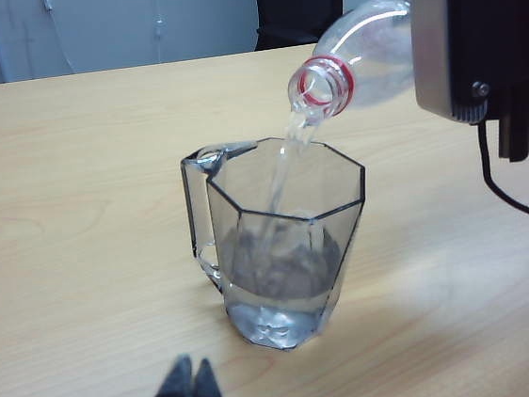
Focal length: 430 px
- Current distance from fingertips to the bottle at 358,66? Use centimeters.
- The gap is 18.3 centimeters.
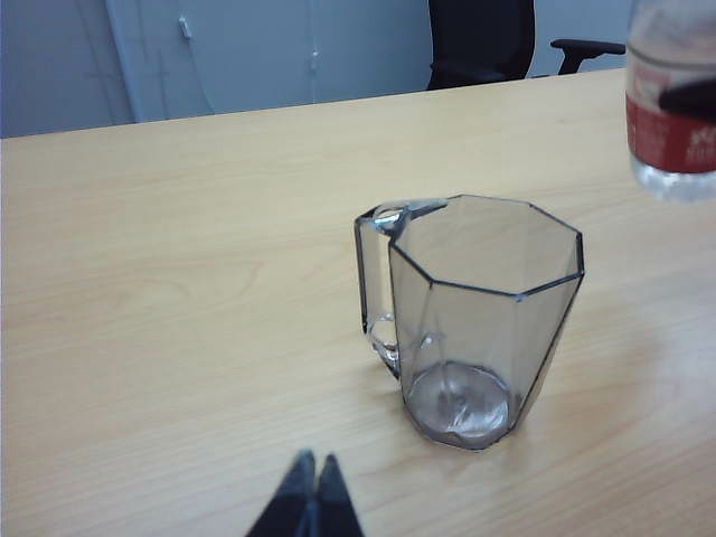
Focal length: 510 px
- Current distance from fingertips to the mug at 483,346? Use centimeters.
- The gap is 12.1 centimeters.
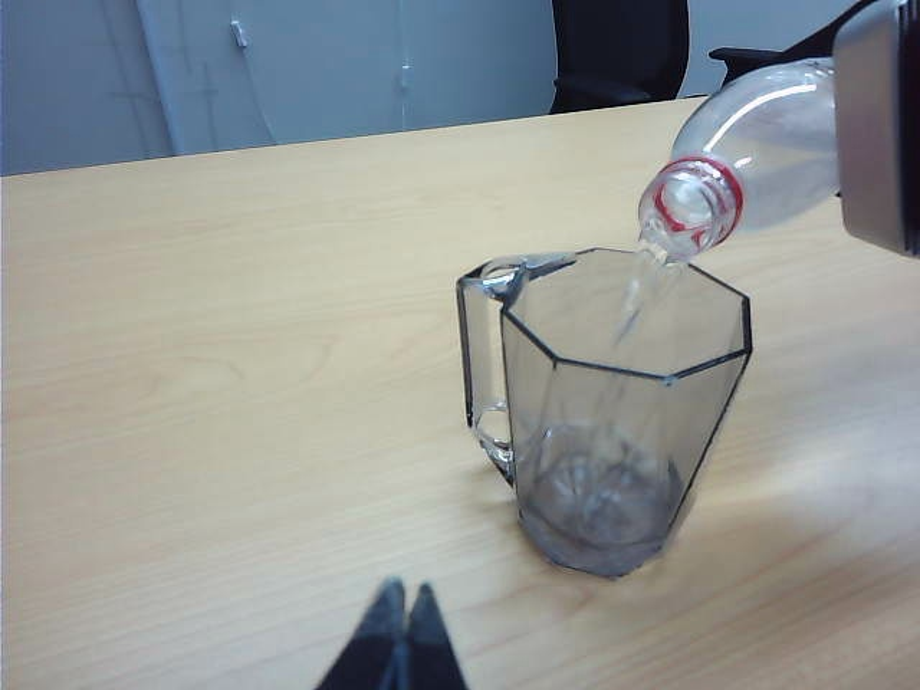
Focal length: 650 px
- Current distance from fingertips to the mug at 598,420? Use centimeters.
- The gap is 11.4 centimeters.
